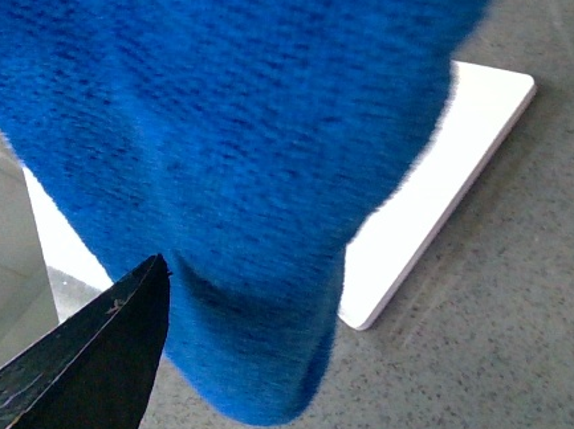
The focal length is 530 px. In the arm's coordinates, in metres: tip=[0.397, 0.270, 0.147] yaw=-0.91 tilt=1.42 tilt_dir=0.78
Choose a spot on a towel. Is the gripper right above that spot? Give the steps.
Towel: at (214, 95)
Where the gripper would land: (375, 273)
Error right in the image: about 0.003 m
Error up in the image: about -0.001 m
Image right, in the arm's axes = (cos(yaw), sin(yaw)) = (cos(-0.91), sin(-0.91)) = (0.614, -0.790)
Image up, in the arm's axes = (-sin(yaw), cos(yaw)) = (0.790, 0.614)
Move = error right * image right + error up * image up = 0.003 * (0.614, -0.790) + (-0.001) * (0.790, 0.614) = (0.001, -0.003) m
Target = tip + move = (0.397, 0.270) + (0.001, -0.003) = (0.398, 0.267) m
Distance to move = sqrt(0.001^2 + (-0.003)^2) = 0.003 m
Lined up (within 0.02 m)? 0.003 < 0.02, so yes
